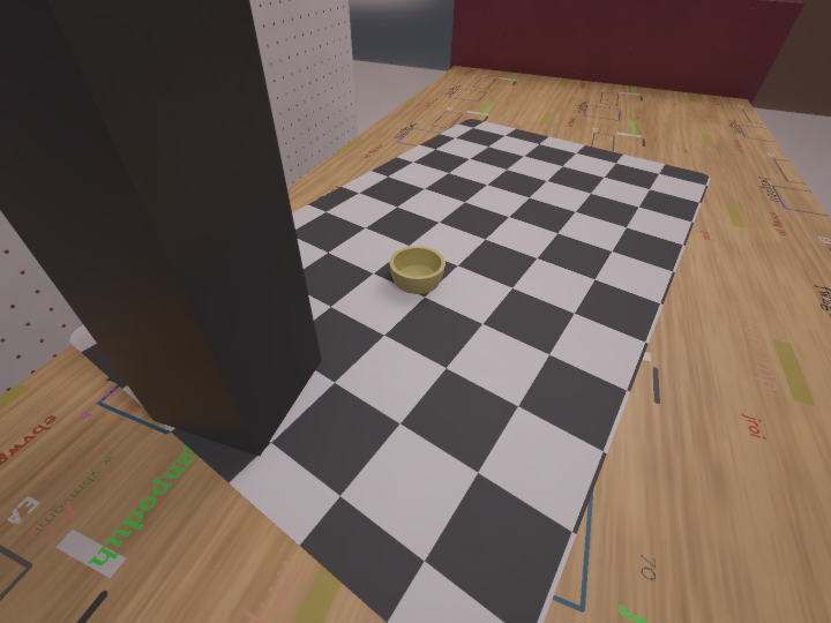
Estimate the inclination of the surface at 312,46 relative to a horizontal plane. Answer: ~90°
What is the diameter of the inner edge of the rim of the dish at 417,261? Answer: ~4.4 cm
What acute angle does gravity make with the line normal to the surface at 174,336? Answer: ~90°
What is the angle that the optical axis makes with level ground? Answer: ~43°
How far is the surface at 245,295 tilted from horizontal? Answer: ~90°
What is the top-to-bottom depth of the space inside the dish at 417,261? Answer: ~1.8 cm
